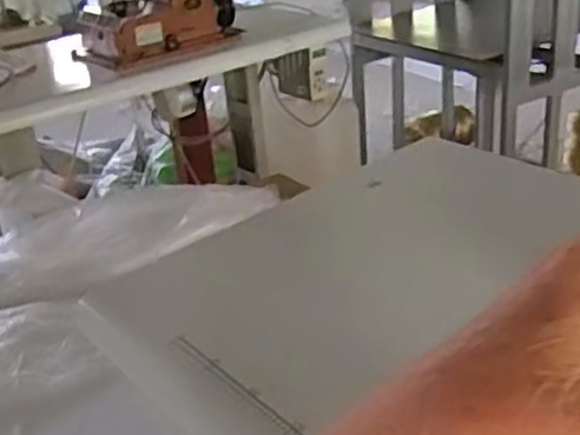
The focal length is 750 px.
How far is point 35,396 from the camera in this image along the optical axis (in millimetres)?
934

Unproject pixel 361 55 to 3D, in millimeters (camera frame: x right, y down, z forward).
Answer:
(197, -449, 2082)

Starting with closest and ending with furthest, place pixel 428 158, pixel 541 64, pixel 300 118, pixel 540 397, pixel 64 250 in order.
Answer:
pixel 540 397 < pixel 428 158 < pixel 64 250 < pixel 541 64 < pixel 300 118

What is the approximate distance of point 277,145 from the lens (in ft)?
6.164

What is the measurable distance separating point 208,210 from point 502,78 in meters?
0.780

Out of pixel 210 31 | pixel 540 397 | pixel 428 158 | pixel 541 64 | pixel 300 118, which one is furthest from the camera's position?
pixel 300 118

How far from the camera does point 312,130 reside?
6.401 feet

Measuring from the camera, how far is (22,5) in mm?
1859

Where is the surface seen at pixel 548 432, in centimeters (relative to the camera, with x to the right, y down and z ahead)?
(5.3, 4.4, 16.0)

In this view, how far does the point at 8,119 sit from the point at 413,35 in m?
1.156

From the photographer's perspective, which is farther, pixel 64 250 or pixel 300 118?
pixel 300 118

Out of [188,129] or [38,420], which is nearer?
[38,420]

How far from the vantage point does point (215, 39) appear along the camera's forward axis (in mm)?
1547

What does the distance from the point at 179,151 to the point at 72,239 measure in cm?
80.4

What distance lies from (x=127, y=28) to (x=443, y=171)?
2.636 ft

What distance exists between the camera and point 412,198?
33.91 inches

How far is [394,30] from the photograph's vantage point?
82.86 inches

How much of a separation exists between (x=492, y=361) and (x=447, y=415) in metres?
0.017

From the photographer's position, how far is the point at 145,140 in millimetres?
2633

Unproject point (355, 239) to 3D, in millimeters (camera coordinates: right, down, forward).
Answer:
(73, 25, 846)

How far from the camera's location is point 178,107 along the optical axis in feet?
5.876

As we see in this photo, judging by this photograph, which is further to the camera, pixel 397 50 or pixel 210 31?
pixel 397 50

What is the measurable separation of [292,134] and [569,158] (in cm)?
80.6
